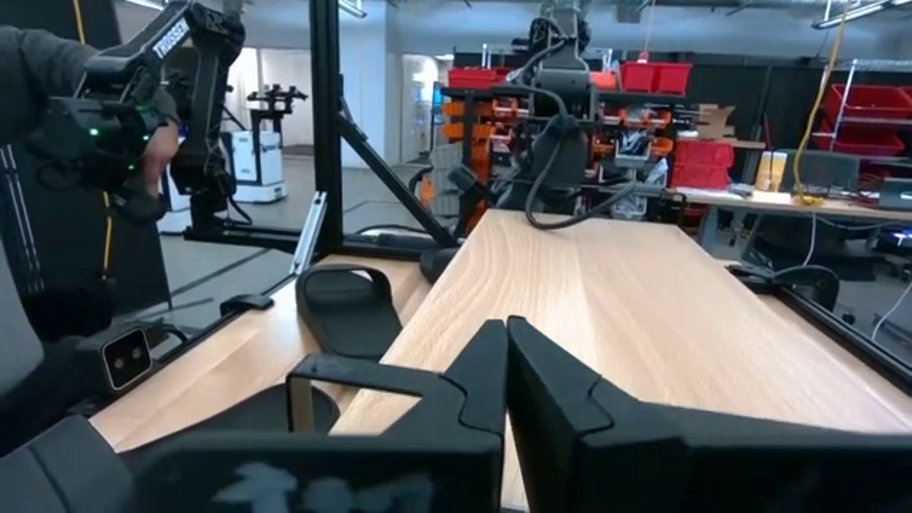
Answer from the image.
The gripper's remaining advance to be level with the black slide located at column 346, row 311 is 373 millimetres.
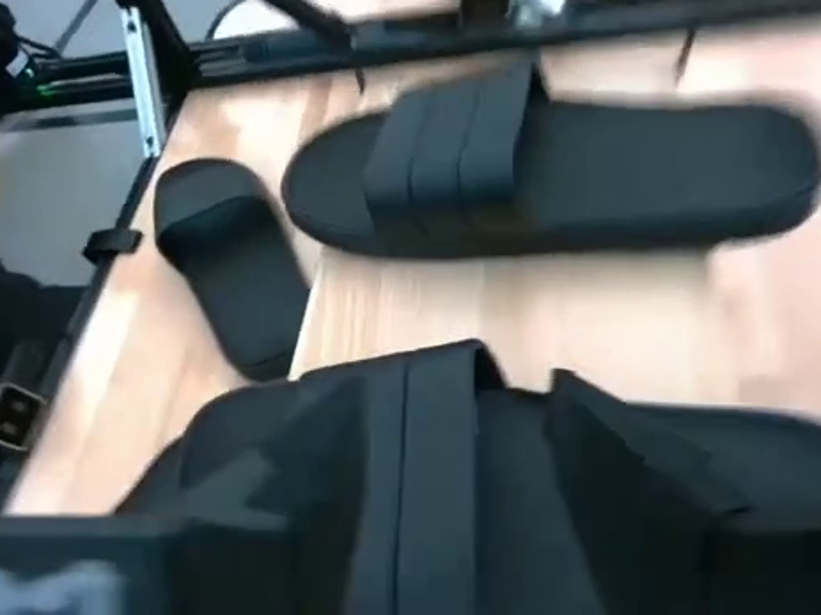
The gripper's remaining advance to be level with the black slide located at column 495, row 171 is 162 millimetres.
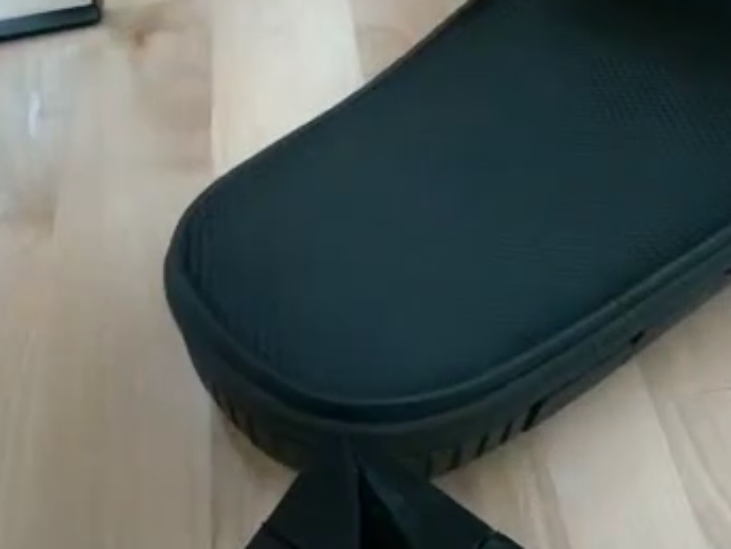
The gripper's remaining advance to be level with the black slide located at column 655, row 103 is 71 millimetres.
